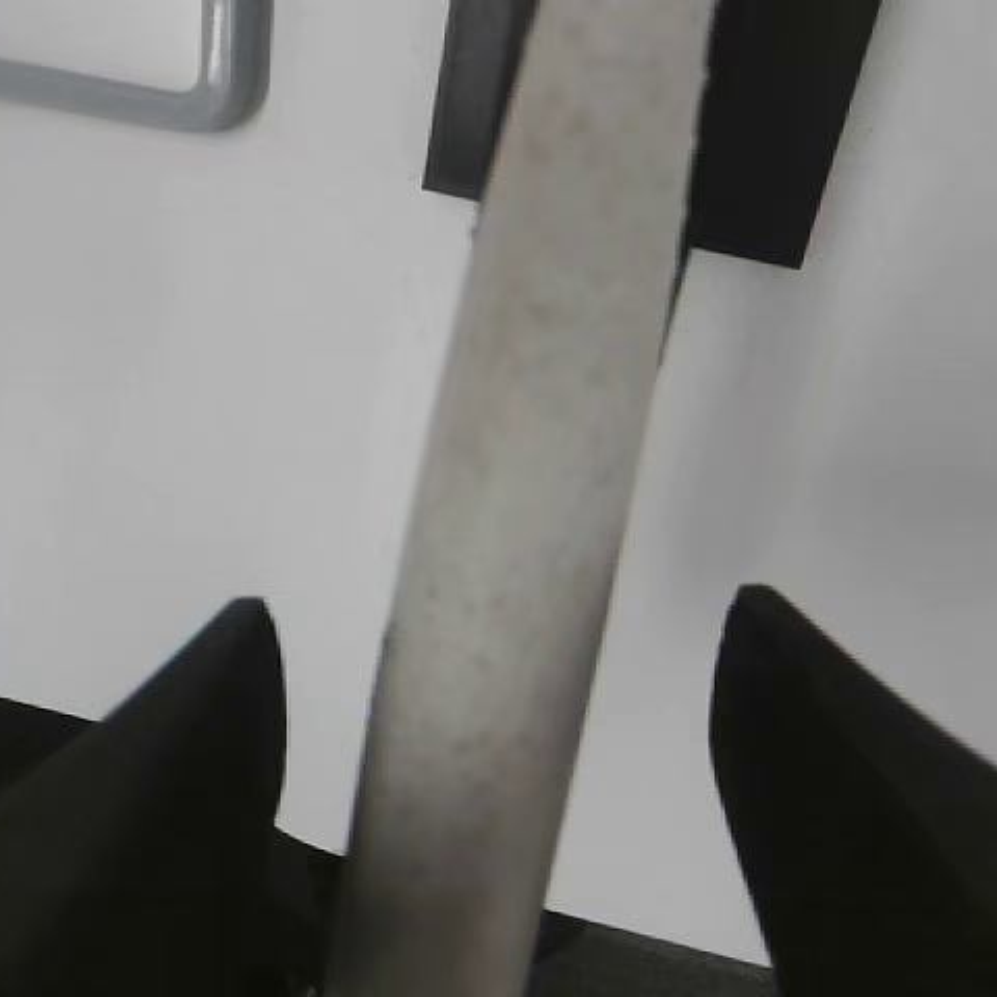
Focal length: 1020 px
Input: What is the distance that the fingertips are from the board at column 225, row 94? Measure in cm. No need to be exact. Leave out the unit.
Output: 14
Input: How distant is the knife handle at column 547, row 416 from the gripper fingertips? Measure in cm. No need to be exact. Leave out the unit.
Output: 6
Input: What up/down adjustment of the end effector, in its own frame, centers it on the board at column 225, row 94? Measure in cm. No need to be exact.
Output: up 6
